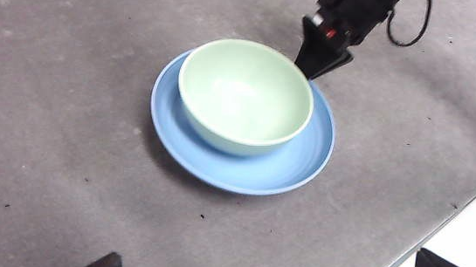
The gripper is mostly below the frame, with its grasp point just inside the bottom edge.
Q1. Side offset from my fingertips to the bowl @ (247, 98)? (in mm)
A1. 29 mm to the left.

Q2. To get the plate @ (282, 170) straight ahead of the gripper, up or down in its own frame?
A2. Down.

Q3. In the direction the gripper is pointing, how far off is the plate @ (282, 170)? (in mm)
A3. ~321 mm.

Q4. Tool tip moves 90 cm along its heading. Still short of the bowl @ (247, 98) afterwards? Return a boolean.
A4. False

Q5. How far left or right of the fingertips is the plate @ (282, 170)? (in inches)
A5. 0.5 in to the right.

